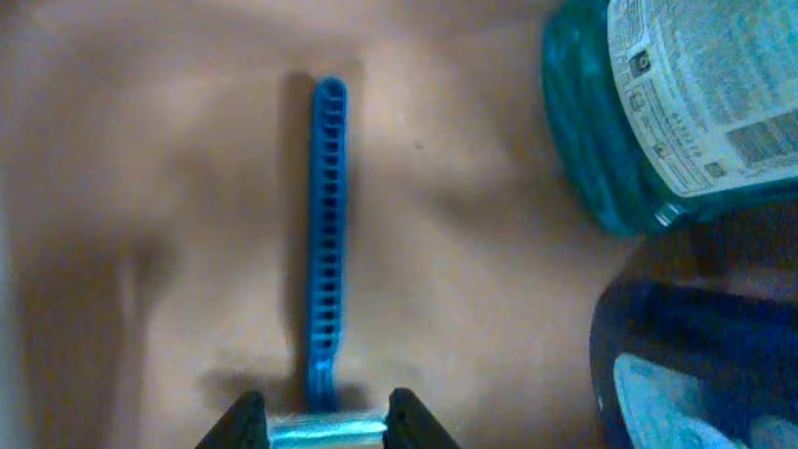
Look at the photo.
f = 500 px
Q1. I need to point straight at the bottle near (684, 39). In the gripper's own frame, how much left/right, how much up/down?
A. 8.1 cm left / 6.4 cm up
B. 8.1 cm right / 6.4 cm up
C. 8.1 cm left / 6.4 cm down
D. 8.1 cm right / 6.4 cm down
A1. B.

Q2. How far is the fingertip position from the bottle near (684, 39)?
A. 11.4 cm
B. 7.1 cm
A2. A.

